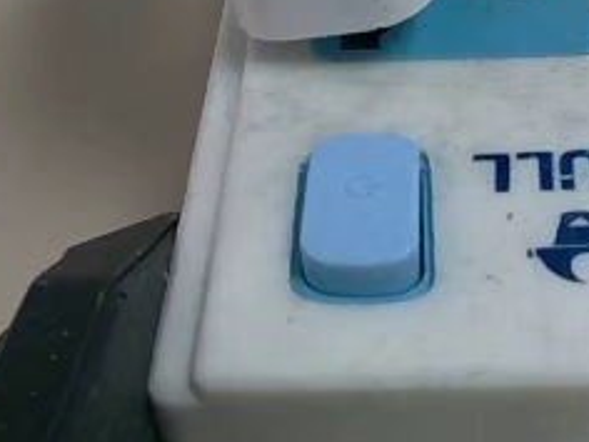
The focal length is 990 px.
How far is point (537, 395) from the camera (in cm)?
7.9
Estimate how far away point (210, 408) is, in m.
0.082
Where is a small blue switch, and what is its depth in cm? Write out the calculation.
Location: (358, 235)
Edge pixels: (300, 217), (423, 217)
Size in the image = 423 - 300 = 123 px
Physical size ≈ 1.1 cm
Depth = focal length * physical size / size in the image = 990 * 1.1 / 123 = 8.9 cm
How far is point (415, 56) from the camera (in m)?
0.107
